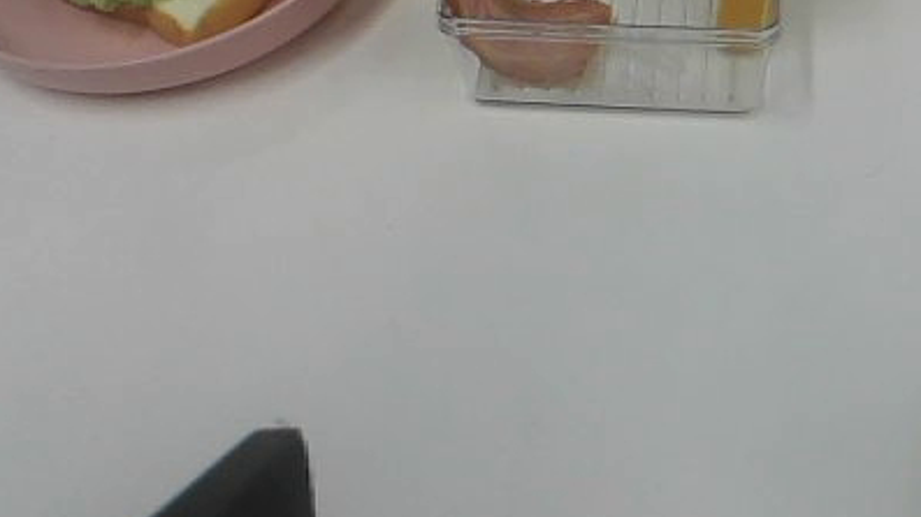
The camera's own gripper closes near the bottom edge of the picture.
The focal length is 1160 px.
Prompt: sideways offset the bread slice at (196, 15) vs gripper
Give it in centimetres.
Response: left by 16.3 centimetres

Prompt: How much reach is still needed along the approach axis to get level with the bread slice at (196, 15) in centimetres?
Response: ~38.5 centimetres

